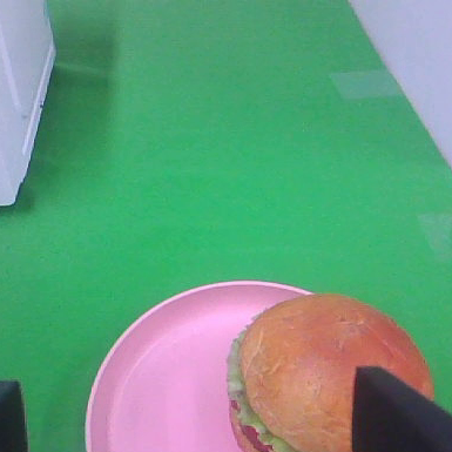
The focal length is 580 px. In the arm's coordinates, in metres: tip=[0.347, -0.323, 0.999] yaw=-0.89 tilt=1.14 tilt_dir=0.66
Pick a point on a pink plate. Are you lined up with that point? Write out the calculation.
Pink plate: pixel (157, 434)
Going straight down, the gripper lands: below the picture
Offset right in the picture ≈ 0.000 m
Offset up in the picture ≈ 0.129 m
Picture right, in the arm's axes = (cos(yaw), sin(yaw)) = (cos(-0.89), sin(-0.89)) = (0.629, -0.777)
Picture up, in the arm's axes = (-sin(yaw), cos(yaw)) = (0.777, 0.629)
Move = offset right × picture right + offset up × picture up = 0.000 × (0.629, -0.777) + 0.129 × (0.777, 0.629) = (0.100, 0.081) m
Target = tip + move = (0.347, -0.323) + (0.100, 0.081) = (0.447, -0.242) m
Distance to move = √(0.100² + 0.081²) = 0.129 m
Lined up (within 0.02 m)? 0.129 ≥ 0.02, so no
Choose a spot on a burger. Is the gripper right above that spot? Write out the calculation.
Burger: pixel (316, 388)
Going straight down, the gripper lands: below the picture
Offset right in the picture ≈ 0.079 m
Offset up in the picture ≈ 0.104 m
Picture right, in the arm's axes = (cos(yaw), sin(yaw)) = (cos(-0.89), sin(-0.89)) = (0.629, -0.777)
Picture up, in the arm's axes = (-sin(yaw), cos(yaw)) = (0.777, 0.629)
Move = offset right × picture right + offset up × picture up = 0.079 × (0.629, -0.777) + 0.104 × (0.777, 0.629) = (0.130, 0.004) m
Target = tip + move = (0.347, -0.323) + (0.130, 0.004) = (0.477, -0.319) m
Distance to move = √(0.130² + 0.004²) = 0.130 m
Lined up (within 0.02 m)? 0.130 ≥ 0.02, so no
